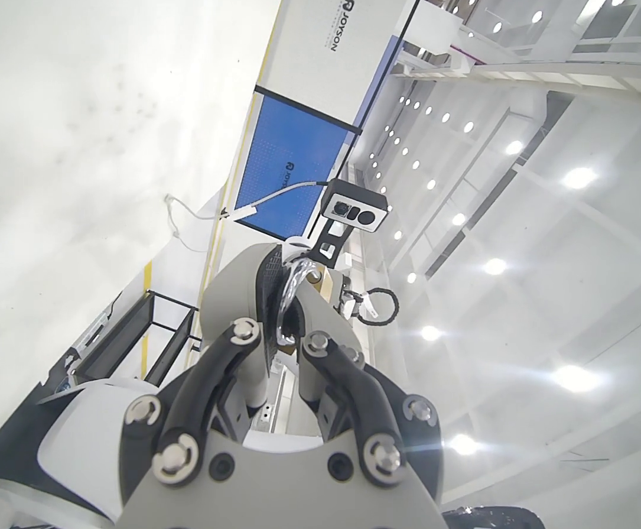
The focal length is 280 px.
<question>Would you say the surface at (419, 37) lies more than 2 m from where the camera is?
A) No B) Yes</question>
<answer>B)</answer>
<question>Let me know the depth of the blue panel @ (289, 166).
A) 16.01 m B) 9.30 m C) 3.14 m D) 5.40 m</question>
<answer>C)</answer>
<question>Which is nearer to us in this shot, the surface at (78, 31) or the surface at (514, 113)?
A) the surface at (78, 31) B) the surface at (514, 113)</question>
<answer>A)</answer>
<question>Which one is deeper in the image, the surface at (184, 36) or the surface at (164, 221)?
A) the surface at (184, 36) B) the surface at (164, 221)</question>
<answer>B)</answer>
<question>From the camera, how far is the surface at (549, 366)?
A) 7.36 m B) 30.90 m C) 3.59 m D) 15.08 m</question>
<answer>C)</answer>
<question>distance camera the surface at (540, 322)
A) 3.83 m B) 1.04 m C) 0.54 m D) 2.00 m</question>
<answer>A)</answer>
